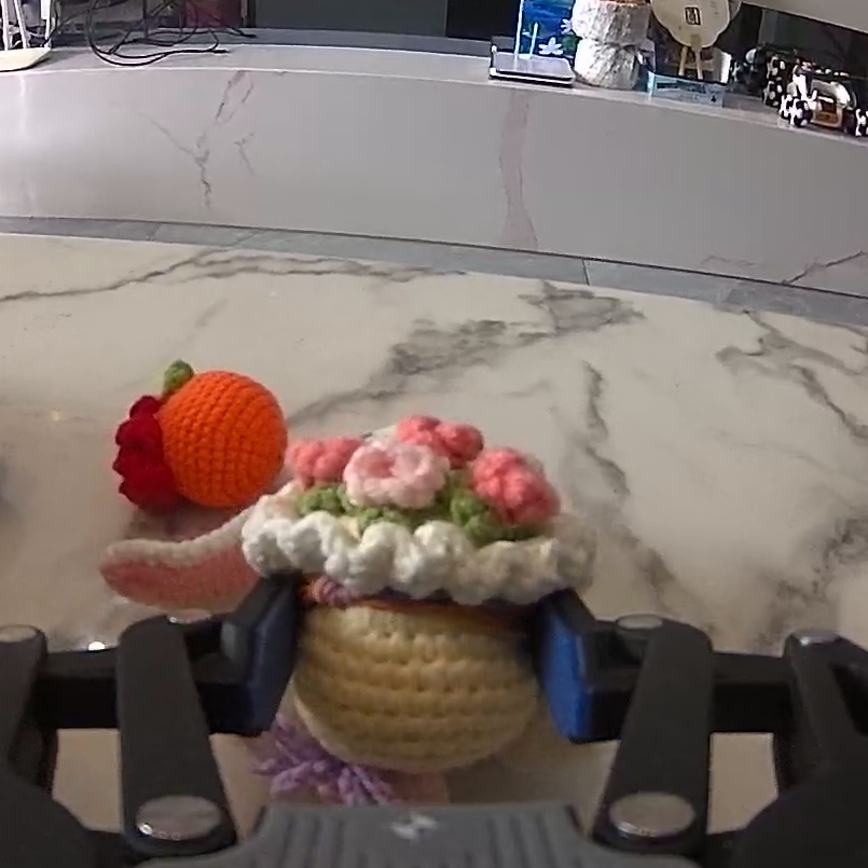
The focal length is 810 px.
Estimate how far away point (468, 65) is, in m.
1.406
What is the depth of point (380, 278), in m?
0.393
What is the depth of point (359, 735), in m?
0.118
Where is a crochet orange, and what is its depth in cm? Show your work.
Pixel: (224, 431)
Opposite edges: (209, 505), (231, 372)
Size in pixels = √((231 - 209)² + (505 - 372)²) = 135 px
Physical size ≈ 4.1 cm
Distance from the camera = focal length × physical size / size in pixels = 810 × 4.1 / 135 = 24.6 cm
